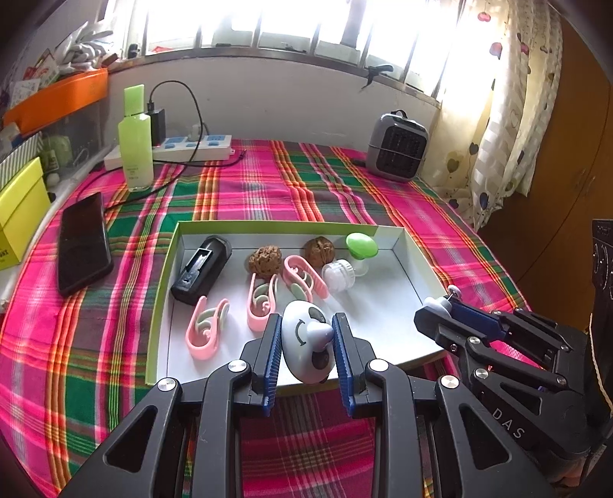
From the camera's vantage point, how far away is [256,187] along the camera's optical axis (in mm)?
311

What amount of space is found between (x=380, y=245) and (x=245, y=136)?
1.512 ft

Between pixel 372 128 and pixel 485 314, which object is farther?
pixel 372 128

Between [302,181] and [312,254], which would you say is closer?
[312,254]

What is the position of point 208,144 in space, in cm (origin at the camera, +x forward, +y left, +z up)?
(35.0, 17.0, 20.2)

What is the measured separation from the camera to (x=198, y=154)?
0.347 metres

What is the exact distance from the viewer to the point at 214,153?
13.95 inches

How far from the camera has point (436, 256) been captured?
0.293 meters

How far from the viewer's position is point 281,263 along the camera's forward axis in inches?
8.84

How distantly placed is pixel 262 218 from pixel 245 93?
405 millimetres

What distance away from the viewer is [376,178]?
435 millimetres

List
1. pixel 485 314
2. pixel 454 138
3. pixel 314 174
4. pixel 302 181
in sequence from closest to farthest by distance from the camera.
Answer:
1. pixel 485 314
2. pixel 302 181
3. pixel 314 174
4. pixel 454 138

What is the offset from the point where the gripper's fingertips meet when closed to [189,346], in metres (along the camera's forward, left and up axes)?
(0.005, 0.078, -0.022)

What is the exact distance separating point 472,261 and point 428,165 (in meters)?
0.491

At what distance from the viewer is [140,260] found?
0.195 meters

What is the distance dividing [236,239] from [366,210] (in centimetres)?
20.0

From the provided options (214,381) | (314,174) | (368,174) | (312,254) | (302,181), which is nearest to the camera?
(214,381)

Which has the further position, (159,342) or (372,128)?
(372,128)

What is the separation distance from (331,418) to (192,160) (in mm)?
414

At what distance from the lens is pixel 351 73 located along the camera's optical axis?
0.458 meters

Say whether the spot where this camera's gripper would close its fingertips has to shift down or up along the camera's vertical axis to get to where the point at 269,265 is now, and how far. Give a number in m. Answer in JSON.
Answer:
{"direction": "up", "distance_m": 0.031}

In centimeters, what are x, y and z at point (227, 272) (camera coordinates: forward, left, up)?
(20.6, 7.2, -1.1)

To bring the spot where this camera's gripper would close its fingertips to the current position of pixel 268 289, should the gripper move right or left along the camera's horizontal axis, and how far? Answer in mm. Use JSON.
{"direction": "left", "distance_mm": 30}

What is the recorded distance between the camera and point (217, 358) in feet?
0.496

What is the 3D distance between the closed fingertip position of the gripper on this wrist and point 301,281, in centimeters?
6.6

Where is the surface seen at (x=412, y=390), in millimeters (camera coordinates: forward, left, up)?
(64, -35, -44)

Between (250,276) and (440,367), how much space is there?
0.646 ft
